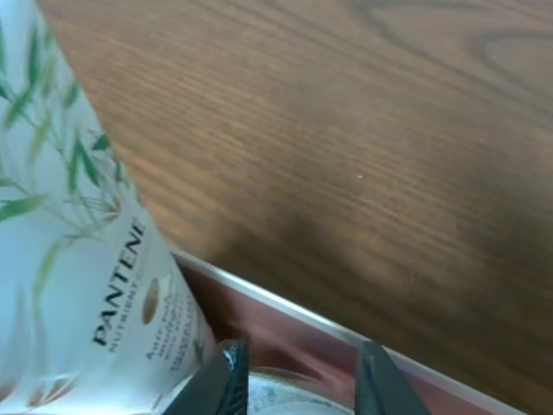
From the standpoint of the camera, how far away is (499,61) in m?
0.338

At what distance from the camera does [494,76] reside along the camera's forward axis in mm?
331

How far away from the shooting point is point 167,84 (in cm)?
33.7

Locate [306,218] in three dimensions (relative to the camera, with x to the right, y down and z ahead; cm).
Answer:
(1.8, 0.7, 28.6)

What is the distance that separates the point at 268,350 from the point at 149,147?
6.30 inches

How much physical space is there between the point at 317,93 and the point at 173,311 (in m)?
0.217

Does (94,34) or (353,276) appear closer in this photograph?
(353,276)

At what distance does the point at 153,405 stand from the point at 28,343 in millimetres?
74

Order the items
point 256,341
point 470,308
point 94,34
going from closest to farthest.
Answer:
point 256,341, point 470,308, point 94,34

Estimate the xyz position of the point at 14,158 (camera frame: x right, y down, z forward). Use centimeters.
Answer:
(-4.7, -0.9, 9.0)

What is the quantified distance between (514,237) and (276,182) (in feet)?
0.465

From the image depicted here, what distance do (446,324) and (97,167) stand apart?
0.674ft

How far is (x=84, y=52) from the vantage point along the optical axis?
353mm

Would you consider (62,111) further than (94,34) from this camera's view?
No

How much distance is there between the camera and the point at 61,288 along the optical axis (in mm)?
102

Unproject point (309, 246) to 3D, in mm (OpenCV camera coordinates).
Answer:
(19, 22, 278)

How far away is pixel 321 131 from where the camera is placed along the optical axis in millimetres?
315

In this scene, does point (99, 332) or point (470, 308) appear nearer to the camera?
point (99, 332)

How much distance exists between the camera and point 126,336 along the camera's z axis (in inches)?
4.94

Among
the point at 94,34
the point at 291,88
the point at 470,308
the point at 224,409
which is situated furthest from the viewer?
the point at 94,34

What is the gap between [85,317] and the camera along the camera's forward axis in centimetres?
11.0

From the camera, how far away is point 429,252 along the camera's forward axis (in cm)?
27.3

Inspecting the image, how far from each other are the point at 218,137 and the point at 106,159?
8.01 inches
